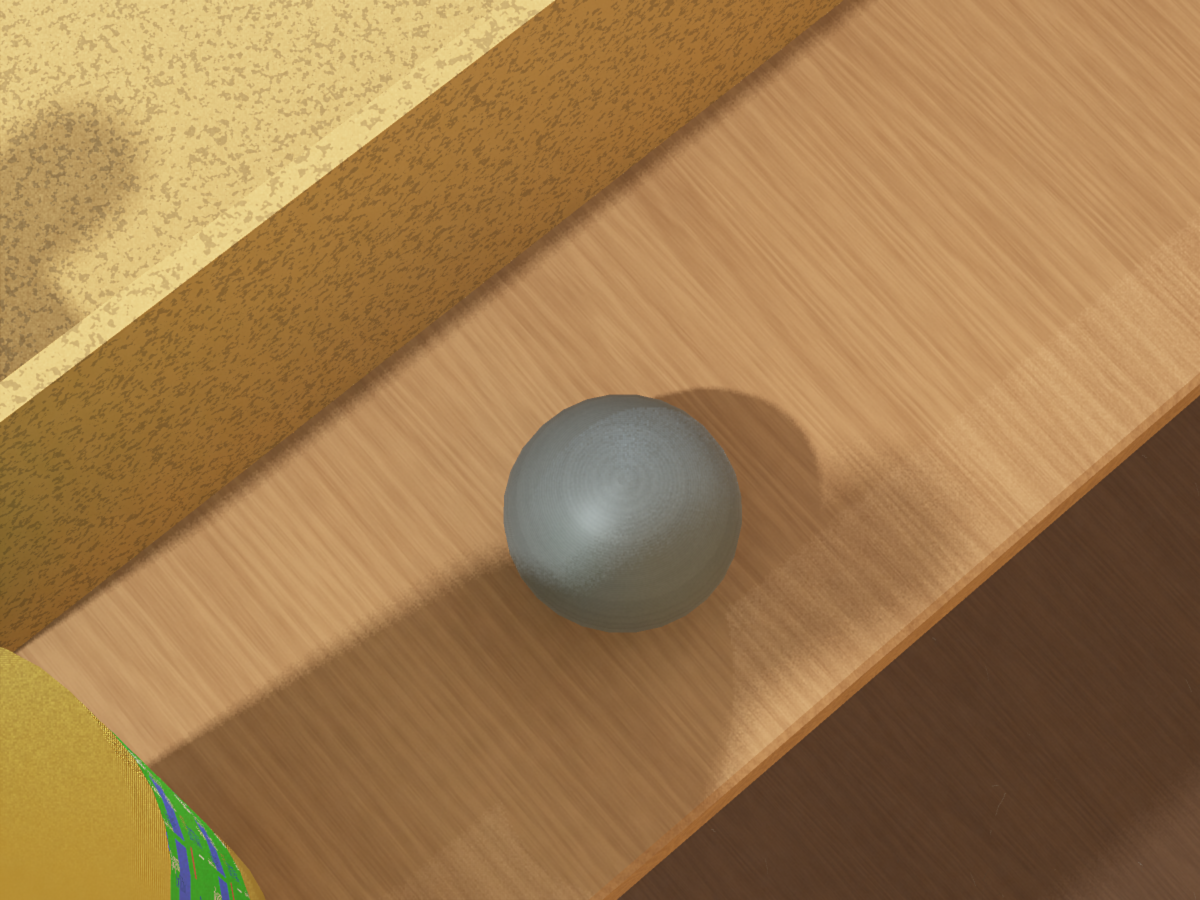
- What is the distance between pixel (1019, 381) and the ball seen at (622, 513), measured point to point, in centimetres? A rough figure will do. Say it as you would aloud.
- Thirteen centimetres.
- What distance separates pixel (188, 75) from the camera, in centimetres? A rough figure will do. Say it as you would aloud.
- Sixty-three centimetres.
- How far is the ball seen at (622, 513) from where the picture was taken, in centimetres? A rough figure will do. Say it as you would aloud.
- Fifty-four centimetres.
- Pixel (35, 777) further away than pixel (69, 77)?
- No.
- distance camera pixel (1189, 463)
[centimetres] A rough figure will do. Say it as you would aloud.
- One hundred twenty-seven centimetres.
- What distance is pixel (1019, 381) from the camera at, in centimetres? A rough figure will do. Say it as you would aloud.
- Sixty-one centimetres.
